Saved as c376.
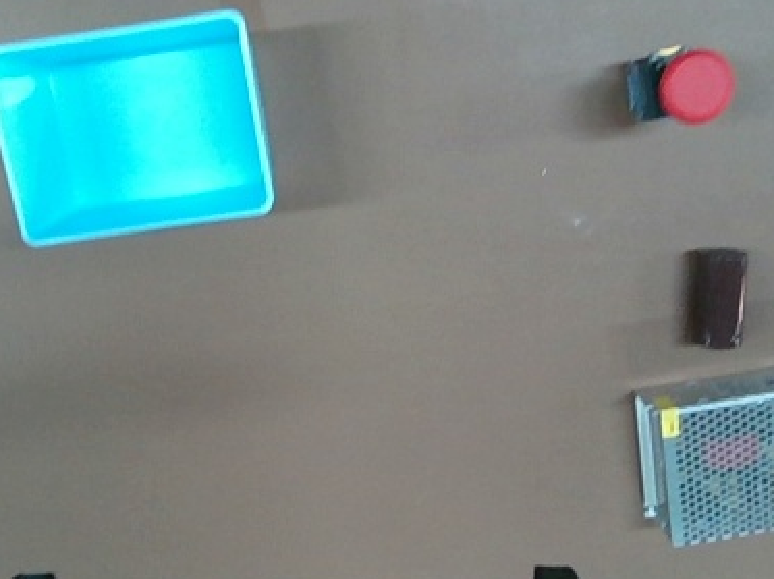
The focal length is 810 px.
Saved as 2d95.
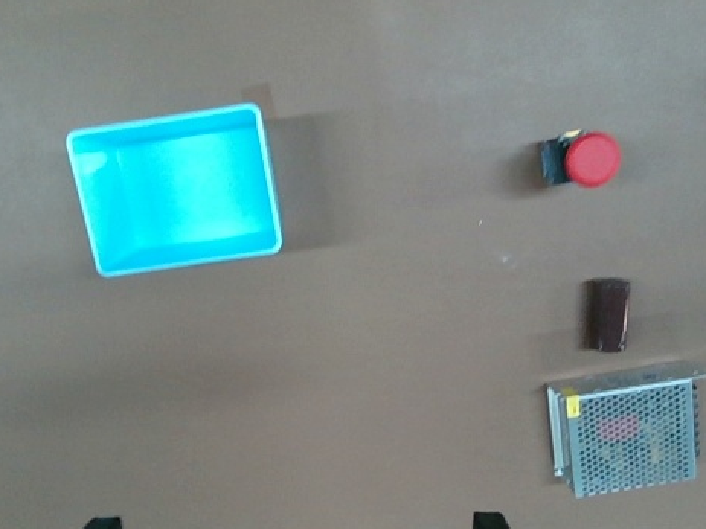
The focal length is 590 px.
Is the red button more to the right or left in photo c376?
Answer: right
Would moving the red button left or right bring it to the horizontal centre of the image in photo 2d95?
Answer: left
